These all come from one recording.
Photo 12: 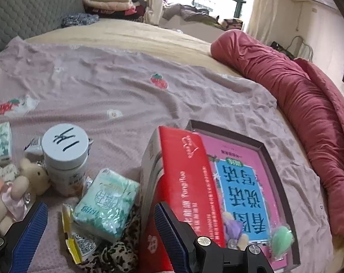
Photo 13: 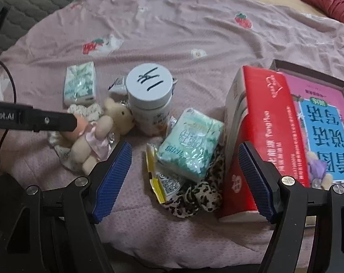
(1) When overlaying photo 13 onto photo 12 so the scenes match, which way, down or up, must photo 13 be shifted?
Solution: down
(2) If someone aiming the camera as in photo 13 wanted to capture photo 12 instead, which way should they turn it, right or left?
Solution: right
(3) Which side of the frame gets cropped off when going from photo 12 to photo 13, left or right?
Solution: right
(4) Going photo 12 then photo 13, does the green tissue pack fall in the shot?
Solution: no
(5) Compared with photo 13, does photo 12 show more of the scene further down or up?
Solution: up
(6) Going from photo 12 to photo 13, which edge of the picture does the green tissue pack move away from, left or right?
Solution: left
